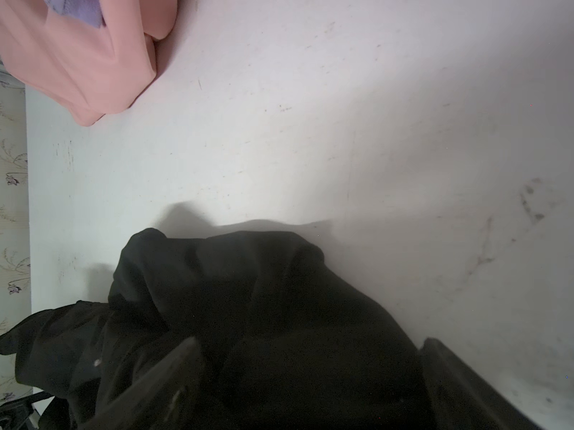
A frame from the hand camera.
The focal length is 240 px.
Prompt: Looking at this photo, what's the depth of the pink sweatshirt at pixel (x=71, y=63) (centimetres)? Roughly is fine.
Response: That's 23 cm.

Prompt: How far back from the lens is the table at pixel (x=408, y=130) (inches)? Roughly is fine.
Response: Roughly 4 in from the viewpoint.

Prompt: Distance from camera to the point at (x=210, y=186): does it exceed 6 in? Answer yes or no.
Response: Yes

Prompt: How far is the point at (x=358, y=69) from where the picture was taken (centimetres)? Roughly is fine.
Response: Maybe 12 cm.

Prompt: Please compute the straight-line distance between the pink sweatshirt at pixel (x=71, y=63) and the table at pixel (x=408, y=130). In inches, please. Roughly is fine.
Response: It's about 11 in.

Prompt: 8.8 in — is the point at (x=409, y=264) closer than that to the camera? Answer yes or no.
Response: Yes

